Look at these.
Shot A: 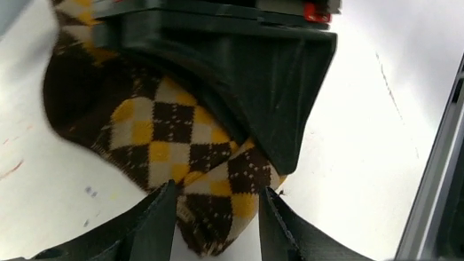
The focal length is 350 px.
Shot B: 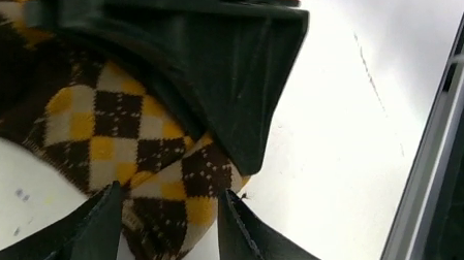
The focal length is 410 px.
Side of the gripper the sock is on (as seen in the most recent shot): left
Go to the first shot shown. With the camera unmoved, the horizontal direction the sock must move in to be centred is right.
